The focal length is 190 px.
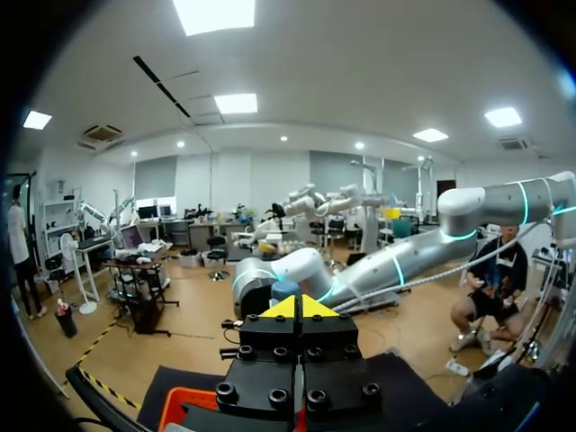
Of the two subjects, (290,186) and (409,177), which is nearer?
(290,186)

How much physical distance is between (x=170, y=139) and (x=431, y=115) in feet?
16.34

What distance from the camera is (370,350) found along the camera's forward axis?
4.085ft

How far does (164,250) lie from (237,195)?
3255mm

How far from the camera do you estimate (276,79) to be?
181.6cm

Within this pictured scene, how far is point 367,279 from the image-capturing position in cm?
37.6

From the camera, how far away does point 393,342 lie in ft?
4.25

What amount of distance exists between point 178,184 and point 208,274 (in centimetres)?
310.6

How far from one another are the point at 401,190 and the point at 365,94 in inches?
176.83

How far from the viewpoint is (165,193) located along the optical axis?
4.40 m

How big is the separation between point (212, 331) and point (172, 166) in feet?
15.63

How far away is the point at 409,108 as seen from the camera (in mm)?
2189

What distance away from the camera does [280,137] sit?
3863 millimetres

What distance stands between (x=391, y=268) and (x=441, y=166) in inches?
279.59

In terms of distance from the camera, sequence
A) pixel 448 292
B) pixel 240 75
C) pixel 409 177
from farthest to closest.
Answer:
pixel 409 177
pixel 448 292
pixel 240 75

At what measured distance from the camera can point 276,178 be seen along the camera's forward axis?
4905 millimetres

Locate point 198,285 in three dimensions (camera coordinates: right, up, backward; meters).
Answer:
(-1.412, -0.870, -2.389)

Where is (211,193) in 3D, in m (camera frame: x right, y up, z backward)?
(-2.275, 0.827, -4.668)

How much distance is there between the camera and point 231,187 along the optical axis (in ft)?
15.09

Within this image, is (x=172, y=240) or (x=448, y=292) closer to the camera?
(x=448, y=292)

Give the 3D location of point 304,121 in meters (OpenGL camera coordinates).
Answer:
(0.145, 1.959, -3.220)

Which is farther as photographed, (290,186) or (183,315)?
(290,186)

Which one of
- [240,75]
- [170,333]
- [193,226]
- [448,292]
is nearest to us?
[170,333]
